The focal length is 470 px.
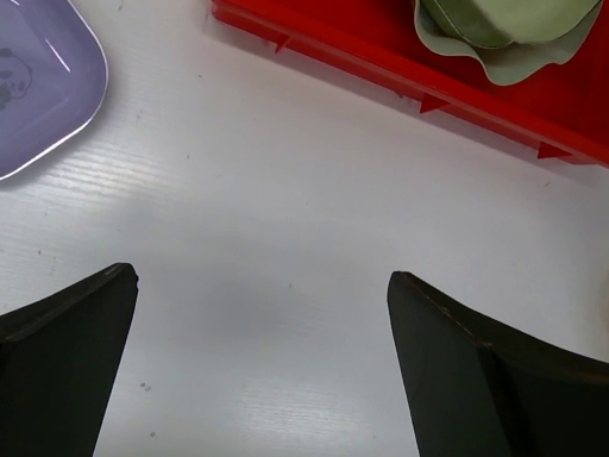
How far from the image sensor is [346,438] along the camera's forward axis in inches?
17.05

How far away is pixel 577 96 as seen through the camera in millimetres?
499

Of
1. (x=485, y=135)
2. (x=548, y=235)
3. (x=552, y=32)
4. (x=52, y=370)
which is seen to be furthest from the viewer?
(x=548, y=235)

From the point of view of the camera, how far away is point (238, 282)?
38.7cm

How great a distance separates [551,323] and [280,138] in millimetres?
354

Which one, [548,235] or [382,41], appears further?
[548,235]

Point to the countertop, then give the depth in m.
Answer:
[255,232], 0.390 m

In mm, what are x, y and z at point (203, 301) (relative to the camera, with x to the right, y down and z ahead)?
(-82, 60, 378)

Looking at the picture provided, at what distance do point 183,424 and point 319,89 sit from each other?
0.302 meters

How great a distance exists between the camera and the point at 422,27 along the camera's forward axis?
0.370 metres

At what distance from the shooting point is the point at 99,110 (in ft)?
1.120

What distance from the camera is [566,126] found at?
496mm

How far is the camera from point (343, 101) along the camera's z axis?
41.1 cm

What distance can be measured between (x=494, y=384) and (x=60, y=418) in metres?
0.088

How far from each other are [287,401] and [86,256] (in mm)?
209

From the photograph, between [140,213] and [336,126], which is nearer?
[140,213]

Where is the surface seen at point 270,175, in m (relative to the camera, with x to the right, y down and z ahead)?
(-0.029, -0.044, 0.391)

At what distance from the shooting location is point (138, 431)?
366mm
